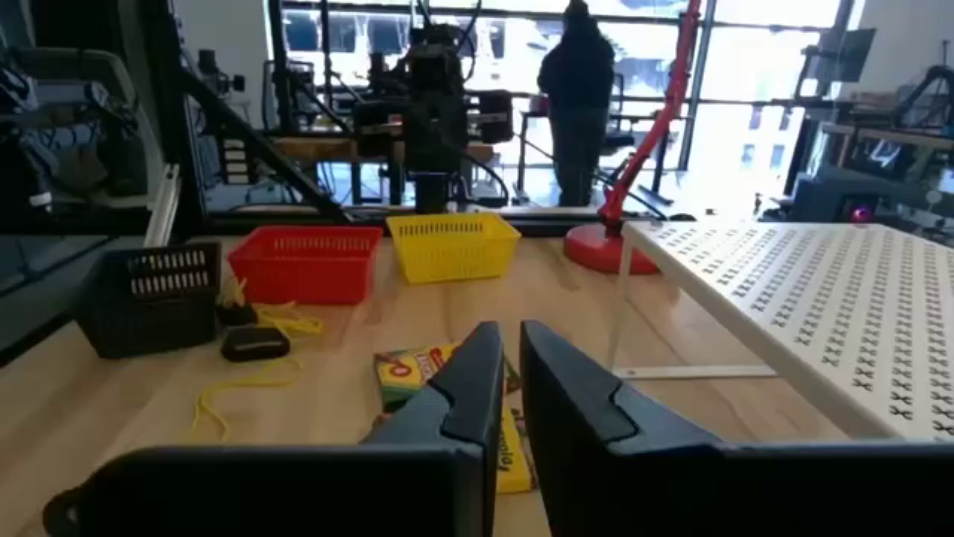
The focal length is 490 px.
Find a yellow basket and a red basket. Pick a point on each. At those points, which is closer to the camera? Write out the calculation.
Yellow basket: pixel (455, 246), depth ~ 58.7 cm
Red basket: pixel (306, 266), depth ~ 50.5 cm
Depths: 50.5 < 58.7
Closer: red basket
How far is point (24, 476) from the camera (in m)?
0.29
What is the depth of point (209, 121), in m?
0.69
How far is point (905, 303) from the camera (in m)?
0.25
